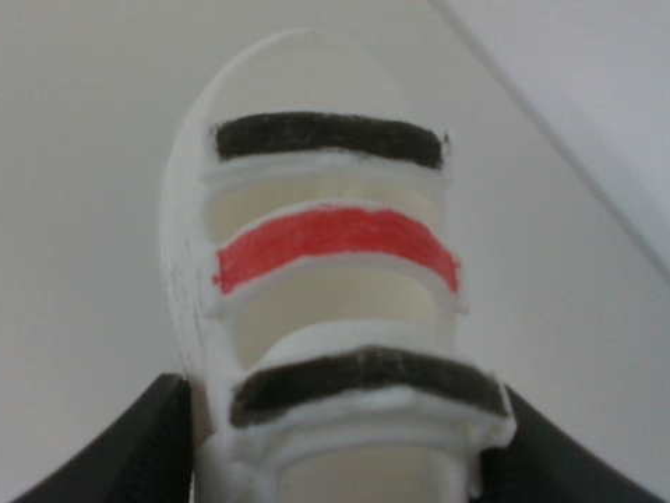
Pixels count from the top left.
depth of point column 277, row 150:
0.106 m
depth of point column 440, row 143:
0.248 m
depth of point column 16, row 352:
0.204 m
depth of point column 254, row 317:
0.092 m
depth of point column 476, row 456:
0.108 m
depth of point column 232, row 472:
0.090 m
